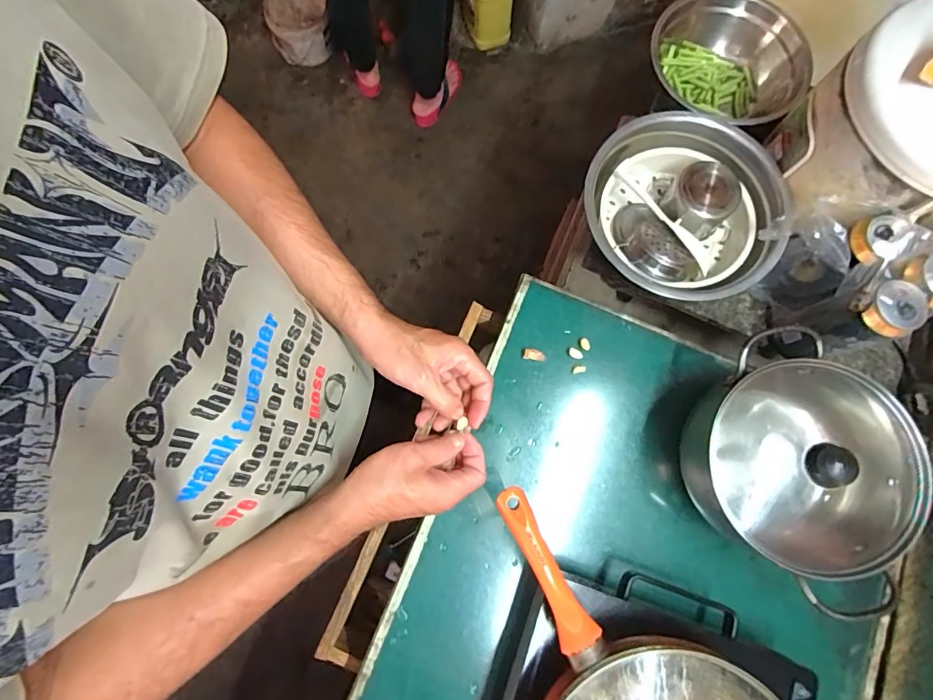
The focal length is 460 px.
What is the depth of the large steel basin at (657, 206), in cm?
62.6
